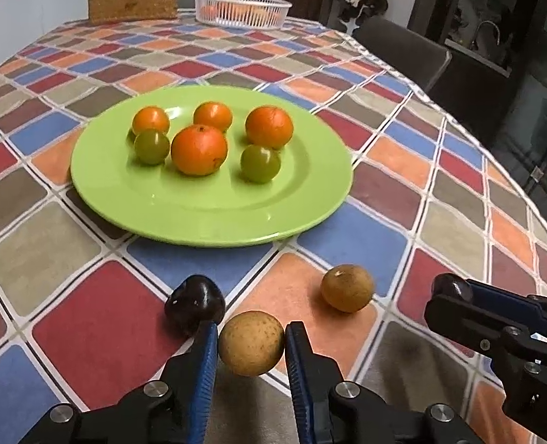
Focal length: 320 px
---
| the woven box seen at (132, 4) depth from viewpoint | 646 mm |
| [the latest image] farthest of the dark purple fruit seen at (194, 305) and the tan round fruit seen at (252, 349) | the dark purple fruit |
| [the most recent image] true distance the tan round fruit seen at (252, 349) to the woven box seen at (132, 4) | 911 mm |
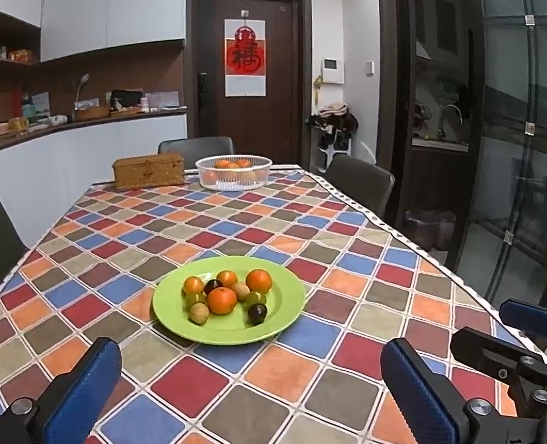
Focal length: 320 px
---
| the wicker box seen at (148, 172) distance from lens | 1032 mm |
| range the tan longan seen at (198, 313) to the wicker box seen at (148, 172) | 779 mm |
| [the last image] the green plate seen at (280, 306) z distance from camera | 434 mm |
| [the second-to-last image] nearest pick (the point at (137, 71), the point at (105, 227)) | the point at (105, 227) |
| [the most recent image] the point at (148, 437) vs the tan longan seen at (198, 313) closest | the point at (148, 437) |
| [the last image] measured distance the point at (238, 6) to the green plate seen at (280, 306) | 2571 mm |
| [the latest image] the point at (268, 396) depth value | 299 mm |
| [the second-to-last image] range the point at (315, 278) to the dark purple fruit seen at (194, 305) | 79 mm |
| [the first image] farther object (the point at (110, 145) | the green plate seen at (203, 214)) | the point at (110, 145) |
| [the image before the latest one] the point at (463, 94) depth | 1895 mm |
